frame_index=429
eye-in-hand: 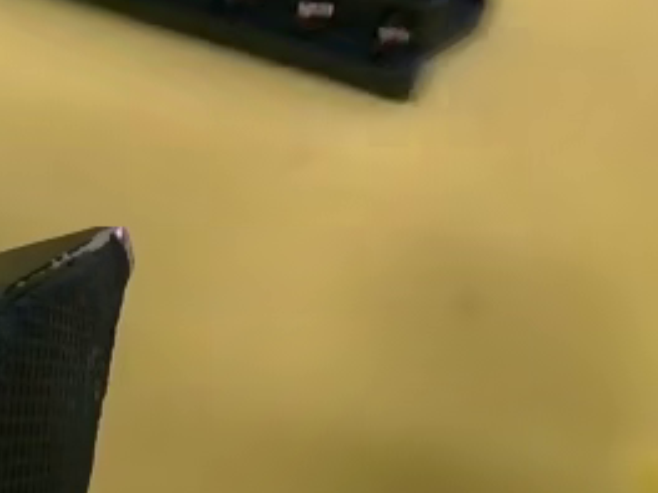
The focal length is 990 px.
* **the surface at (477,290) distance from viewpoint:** 16.8 cm
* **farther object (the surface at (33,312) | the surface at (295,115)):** the surface at (295,115)
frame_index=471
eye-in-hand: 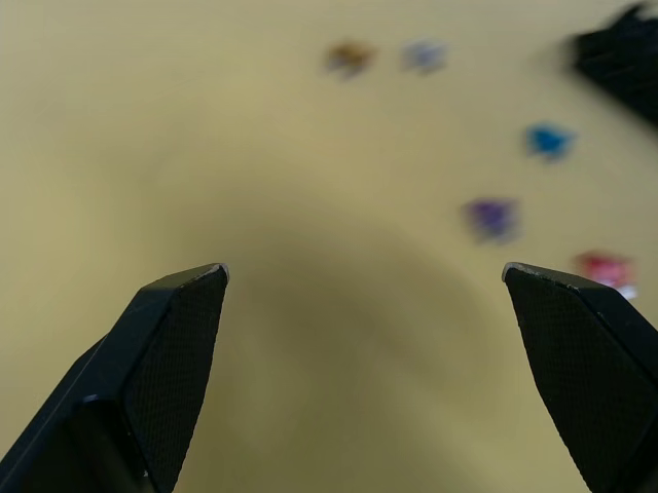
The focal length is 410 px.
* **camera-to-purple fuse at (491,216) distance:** 15.6 cm
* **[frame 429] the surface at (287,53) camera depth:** 18.4 cm
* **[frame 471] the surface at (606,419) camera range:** 6.6 cm
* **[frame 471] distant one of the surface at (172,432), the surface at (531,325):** the surface at (531,325)
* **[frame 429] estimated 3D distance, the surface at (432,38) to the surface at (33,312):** 11.8 cm
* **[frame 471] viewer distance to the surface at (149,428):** 6.3 cm
